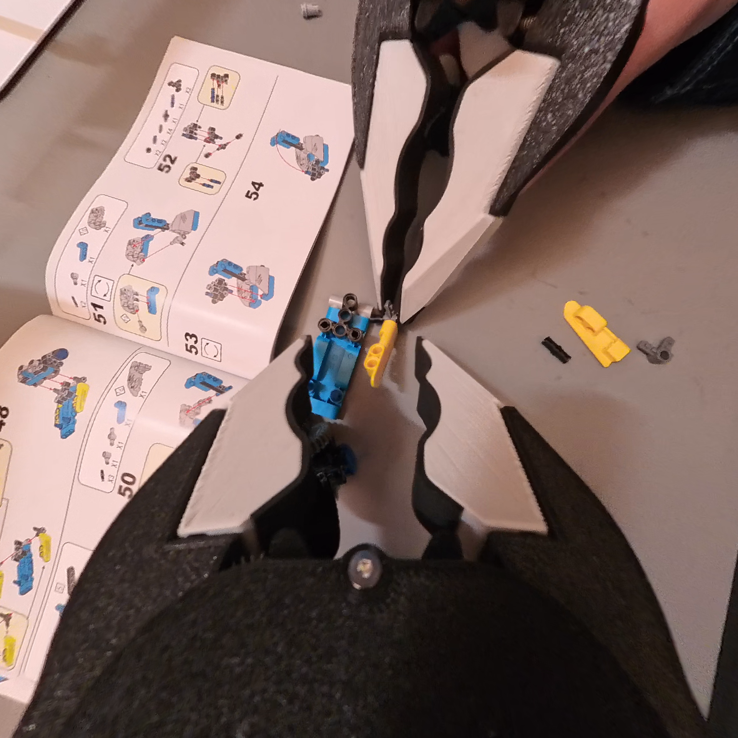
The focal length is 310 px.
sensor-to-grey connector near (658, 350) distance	0.16 metres
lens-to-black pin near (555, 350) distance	0.16 metres
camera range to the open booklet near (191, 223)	0.17 metres
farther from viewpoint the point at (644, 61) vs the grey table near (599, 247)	The grey table near (599, 247)
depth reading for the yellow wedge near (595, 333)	0.16 metres
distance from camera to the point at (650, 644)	0.05 metres
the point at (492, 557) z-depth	0.06 metres
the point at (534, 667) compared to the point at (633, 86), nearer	The point at (534, 667)
